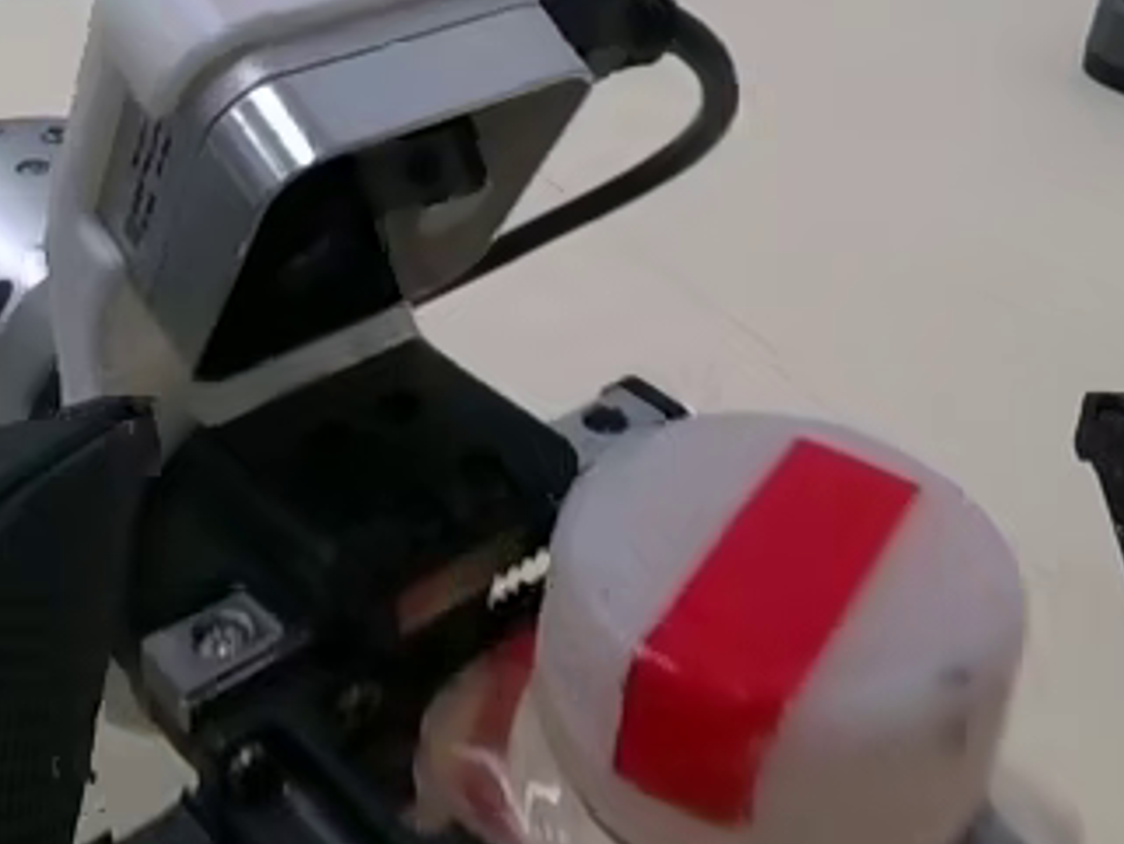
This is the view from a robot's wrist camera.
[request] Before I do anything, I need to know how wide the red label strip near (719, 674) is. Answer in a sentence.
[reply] Width-wise, the red label strip near (719, 674) comes in at 1.1 cm.
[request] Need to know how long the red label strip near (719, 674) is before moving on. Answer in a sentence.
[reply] From one end to the other, the red label strip near (719, 674) is roughly 3.2 cm.
